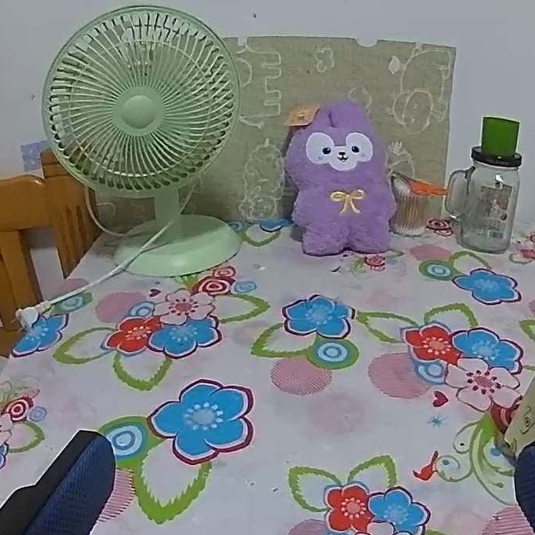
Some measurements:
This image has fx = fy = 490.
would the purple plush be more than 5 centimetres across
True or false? True
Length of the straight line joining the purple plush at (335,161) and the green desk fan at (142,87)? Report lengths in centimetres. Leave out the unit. 27.6
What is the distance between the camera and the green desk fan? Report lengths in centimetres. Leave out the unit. 43.7
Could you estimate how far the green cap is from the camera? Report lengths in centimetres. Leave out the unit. 58.8
